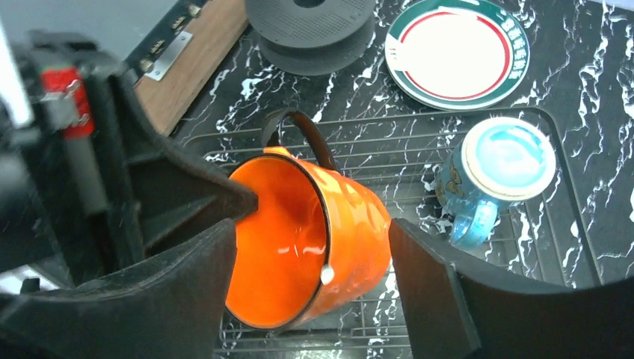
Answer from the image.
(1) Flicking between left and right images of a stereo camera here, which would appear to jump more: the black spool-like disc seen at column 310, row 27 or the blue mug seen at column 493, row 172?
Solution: the blue mug
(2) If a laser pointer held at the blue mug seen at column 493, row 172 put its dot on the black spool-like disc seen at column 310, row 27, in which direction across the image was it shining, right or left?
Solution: left
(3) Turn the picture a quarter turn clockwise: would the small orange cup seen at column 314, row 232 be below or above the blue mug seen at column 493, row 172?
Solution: above
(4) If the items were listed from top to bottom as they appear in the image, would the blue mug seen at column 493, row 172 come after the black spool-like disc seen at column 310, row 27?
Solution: yes
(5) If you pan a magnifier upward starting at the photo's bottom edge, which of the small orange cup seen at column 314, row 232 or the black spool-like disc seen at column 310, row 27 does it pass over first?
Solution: the small orange cup
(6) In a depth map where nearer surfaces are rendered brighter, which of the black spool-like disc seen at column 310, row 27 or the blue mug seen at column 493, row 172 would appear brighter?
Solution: the blue mug
